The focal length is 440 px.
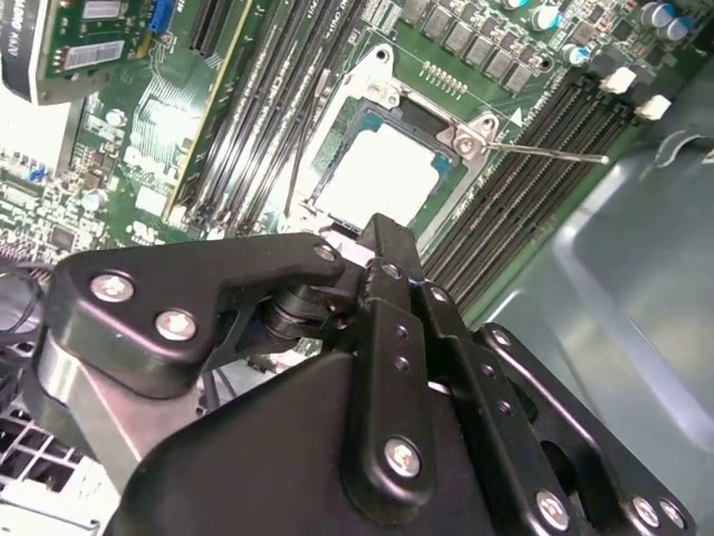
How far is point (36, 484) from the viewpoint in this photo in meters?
0.23

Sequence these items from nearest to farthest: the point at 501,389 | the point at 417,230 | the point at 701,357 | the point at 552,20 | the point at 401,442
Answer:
the point at 401,442, the point at 501,389, the point at 701,357, the point at 552,20, the point at 417,230

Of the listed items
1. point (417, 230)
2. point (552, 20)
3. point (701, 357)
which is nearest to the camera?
point (701, 357)

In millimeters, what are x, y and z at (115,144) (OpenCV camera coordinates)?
(-115, -58, 210)

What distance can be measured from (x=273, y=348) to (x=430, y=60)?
14.3 centimetres

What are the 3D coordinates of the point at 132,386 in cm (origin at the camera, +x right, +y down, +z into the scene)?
(-3.5, 1.9, 6.8)

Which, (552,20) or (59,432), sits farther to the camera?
(552,20)

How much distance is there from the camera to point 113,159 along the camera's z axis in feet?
0.70

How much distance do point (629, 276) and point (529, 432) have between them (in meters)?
0.12

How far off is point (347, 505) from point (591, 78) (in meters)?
0.19

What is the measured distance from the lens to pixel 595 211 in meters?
0.21

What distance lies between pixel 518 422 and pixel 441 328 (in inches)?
1.31

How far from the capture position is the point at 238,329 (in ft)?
0.33

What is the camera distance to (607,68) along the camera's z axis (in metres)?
0.17

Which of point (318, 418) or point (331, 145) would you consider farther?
point (331, 145)

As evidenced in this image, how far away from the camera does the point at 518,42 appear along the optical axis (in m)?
0.18

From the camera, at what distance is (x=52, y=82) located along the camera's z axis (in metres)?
0.14

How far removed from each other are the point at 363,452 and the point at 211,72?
18.4 centimetres

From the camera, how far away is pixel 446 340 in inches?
4.20

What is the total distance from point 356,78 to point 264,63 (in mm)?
40

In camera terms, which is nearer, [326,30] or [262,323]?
[262,323]

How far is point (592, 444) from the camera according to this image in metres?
0.10

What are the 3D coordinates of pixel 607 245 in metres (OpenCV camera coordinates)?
(0.113, -0.009, 0.197)
